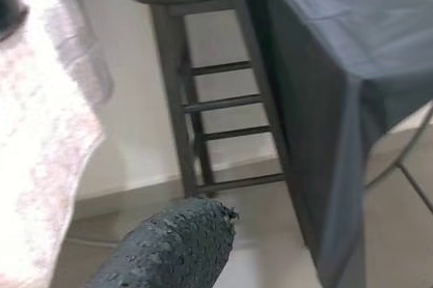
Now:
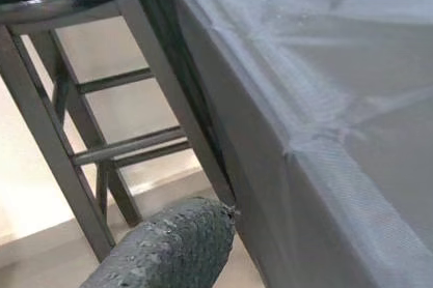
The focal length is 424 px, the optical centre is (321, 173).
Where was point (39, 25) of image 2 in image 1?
[186, 7]
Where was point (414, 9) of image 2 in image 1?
out of view
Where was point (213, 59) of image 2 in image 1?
[283, 10]
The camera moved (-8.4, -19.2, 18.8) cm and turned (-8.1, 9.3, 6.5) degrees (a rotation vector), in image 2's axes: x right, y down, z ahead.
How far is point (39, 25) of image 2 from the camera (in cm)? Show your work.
Match in image 1: (186, 7)
Lens distortion: small
Without the rotation = (186, 7) rotated by (8.1, -9.3, -6.5) degrees = (67, -59)
Parallax in y = -59 − 25 = -84 px
Pixels from centre = -59 − 173 = -232 px
Depth = (focal length × move down − pixels from centre × move ahead) ÷ parallax = (424 × (-19.2) − (-232) × 18.8) ÷ (-84) = (-8140.8 − (-4361.6)) ÷ (-84) = -3779.2 ÷ (-84) = 45.0 cm
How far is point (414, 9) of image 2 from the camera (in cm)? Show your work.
Match in image 1: out of view, so can't triangulate
Depth by eye ≈ 28.7 cm
